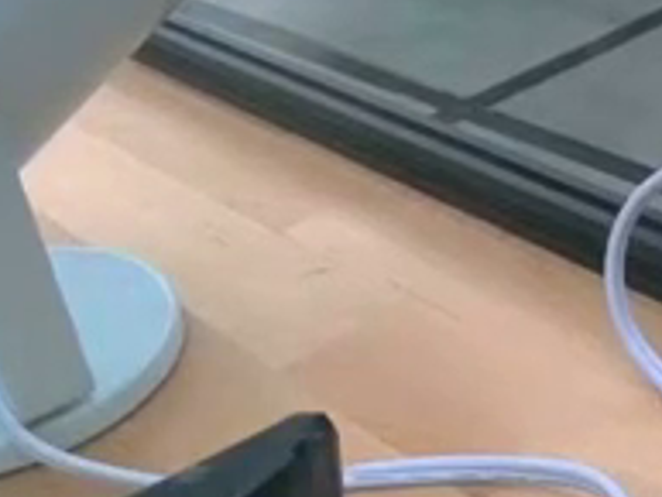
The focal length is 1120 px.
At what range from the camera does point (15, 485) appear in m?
0.319

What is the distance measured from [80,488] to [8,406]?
0.030 m

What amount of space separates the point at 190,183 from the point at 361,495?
0.192 m

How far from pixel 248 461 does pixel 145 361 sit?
0.250 meters

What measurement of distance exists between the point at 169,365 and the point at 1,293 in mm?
57

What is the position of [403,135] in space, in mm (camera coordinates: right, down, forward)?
(28, -42, 429)

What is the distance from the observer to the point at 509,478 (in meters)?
0.288

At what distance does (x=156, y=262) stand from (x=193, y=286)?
23 mm

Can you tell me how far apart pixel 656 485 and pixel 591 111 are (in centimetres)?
222.2

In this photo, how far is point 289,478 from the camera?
0.099 meters

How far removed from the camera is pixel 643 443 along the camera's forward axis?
289 mm

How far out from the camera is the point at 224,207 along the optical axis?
435 mm

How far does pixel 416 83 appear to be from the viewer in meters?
2.643

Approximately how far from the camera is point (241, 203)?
17.14 inches

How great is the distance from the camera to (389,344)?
1.137 ft

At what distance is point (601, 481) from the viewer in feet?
0.894

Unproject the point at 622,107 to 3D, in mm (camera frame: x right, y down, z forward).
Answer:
(635, -314, 2408)

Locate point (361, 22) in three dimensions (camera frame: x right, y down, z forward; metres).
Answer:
(0.092, -0.579, 2.976)
